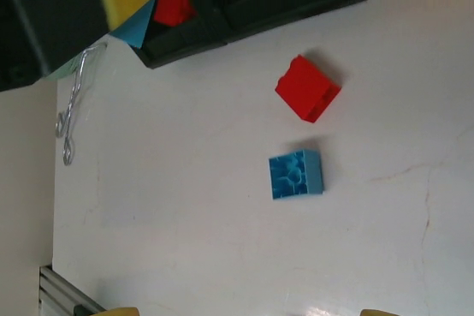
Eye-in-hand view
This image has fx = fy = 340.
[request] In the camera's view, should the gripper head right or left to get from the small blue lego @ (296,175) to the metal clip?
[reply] left
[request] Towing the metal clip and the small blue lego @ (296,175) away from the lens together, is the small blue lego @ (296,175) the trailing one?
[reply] yes
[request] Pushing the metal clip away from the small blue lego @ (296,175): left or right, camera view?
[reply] left
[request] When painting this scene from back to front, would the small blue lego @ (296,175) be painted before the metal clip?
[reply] no
